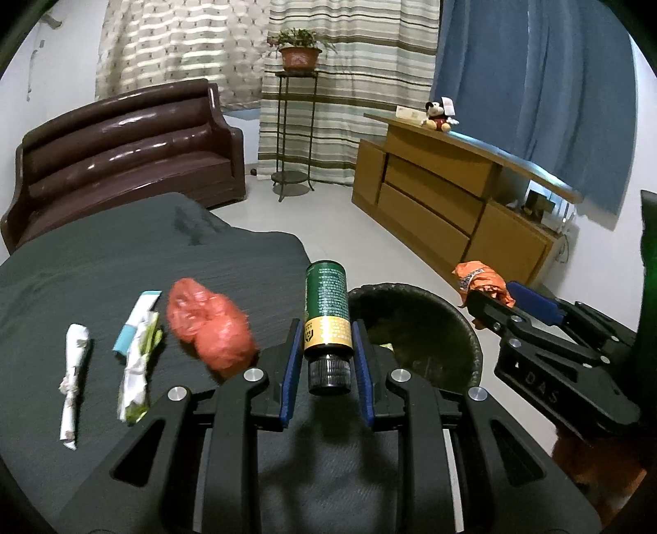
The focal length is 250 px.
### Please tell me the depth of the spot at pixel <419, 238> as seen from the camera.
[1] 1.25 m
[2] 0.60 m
1

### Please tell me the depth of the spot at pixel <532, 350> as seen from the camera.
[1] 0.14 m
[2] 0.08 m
2

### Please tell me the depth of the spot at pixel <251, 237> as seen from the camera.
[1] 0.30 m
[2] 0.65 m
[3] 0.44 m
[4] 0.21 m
1

